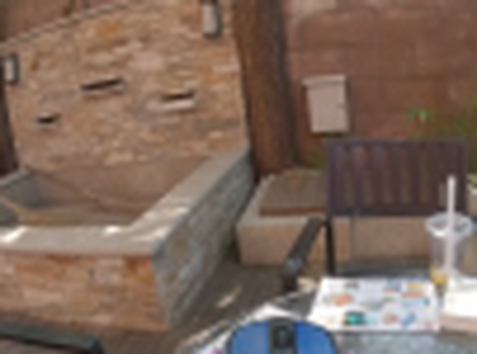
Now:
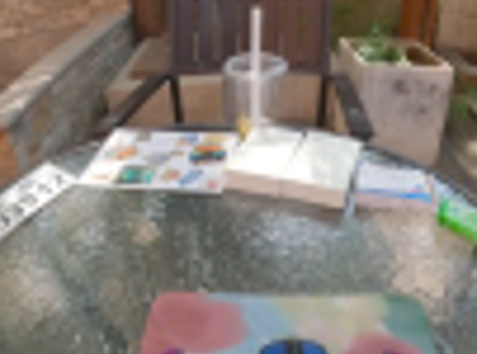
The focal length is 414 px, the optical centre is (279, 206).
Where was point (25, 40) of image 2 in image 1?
[143, 166]
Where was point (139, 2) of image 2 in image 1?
[257, 138]
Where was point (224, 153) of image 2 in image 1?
[428, 299]
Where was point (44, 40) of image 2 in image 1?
[163, 168]
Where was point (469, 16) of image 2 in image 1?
out of view
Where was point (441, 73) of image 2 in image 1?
out of view
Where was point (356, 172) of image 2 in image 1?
out of view
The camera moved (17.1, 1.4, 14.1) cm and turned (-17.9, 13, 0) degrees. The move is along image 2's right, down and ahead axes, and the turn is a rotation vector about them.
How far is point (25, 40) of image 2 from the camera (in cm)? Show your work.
Match in image 1: (143, 166)
Lens distortion: too large to triangulate
Depth ≈ 278.8 cm
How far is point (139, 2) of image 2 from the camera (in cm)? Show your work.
Match in image 1: (257, 138)
Lens distortion: too large to triangulate
Depth ≈ 267.5 cm
